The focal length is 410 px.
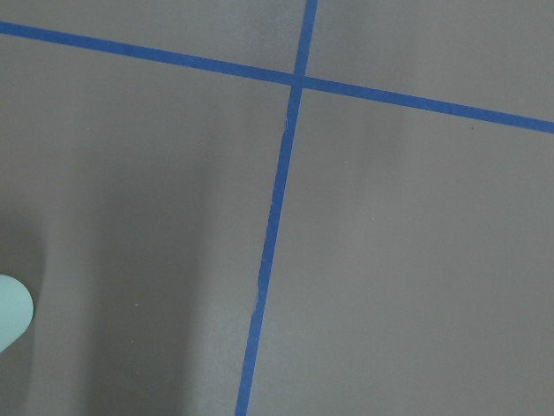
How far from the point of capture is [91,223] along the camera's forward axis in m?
0.349

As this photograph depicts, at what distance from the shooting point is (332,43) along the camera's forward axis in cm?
36.0

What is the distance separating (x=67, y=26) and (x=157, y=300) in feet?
0.812

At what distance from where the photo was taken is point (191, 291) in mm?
355

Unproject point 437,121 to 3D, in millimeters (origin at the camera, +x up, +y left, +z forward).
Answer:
(78, -145, 366)

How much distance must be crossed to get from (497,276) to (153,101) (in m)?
0.344

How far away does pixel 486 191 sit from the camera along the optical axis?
0.370 m

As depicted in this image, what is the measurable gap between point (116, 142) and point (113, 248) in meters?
0.091

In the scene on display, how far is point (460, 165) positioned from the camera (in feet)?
1.207

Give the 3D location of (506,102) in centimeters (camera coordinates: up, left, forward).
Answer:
(9.6, -20.9, 37.0)

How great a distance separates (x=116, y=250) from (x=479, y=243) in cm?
32.2

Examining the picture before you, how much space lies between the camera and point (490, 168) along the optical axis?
37.0 centimetres

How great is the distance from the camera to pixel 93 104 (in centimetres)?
34.8

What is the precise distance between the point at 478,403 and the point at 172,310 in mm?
289

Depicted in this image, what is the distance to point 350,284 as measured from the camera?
36.3cm

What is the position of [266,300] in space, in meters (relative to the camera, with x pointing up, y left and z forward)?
(-0.082, 0.009, 0.359)

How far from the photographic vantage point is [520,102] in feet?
1.214

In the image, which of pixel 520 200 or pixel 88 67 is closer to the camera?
pixel 88 67

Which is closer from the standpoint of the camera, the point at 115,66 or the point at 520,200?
the point at 115,66

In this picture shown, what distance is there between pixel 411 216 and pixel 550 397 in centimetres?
21.4
